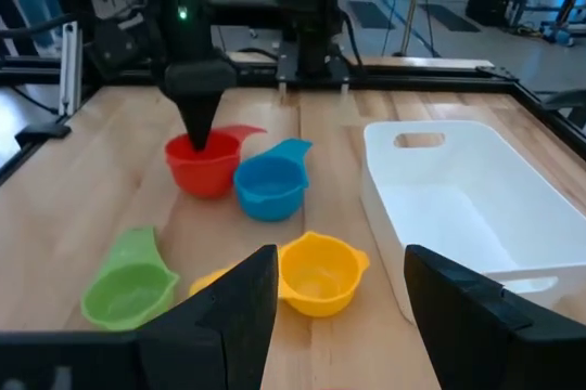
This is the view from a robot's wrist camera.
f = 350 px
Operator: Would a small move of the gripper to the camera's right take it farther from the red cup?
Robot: Yes
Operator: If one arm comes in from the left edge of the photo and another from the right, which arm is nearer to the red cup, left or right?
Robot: Left
